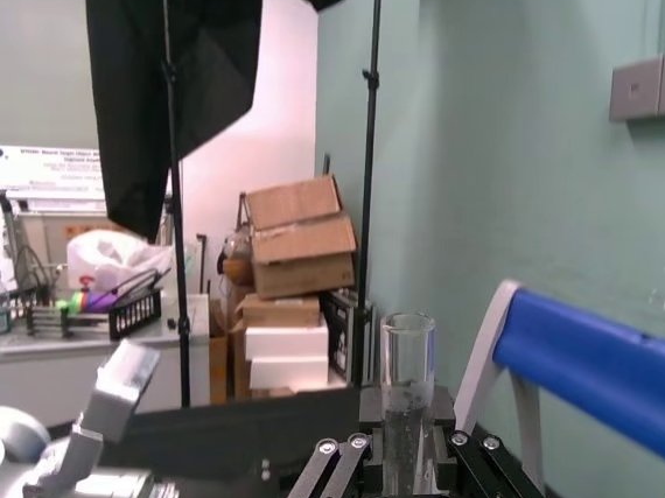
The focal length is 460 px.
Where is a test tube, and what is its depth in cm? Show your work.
Pixel: (411, 401)
Edge pixels: (383, 404), (431, 404)
Apparent span = 431 - 383 = 48 px
Physical span: about 1.6 cm
Distance from the camera = focal length * physical span / apparent span = 460 * 1.6 / 48 = 15.3 cm
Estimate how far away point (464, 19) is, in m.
1.222
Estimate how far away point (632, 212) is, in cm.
76.3
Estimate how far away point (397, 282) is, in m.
1.637
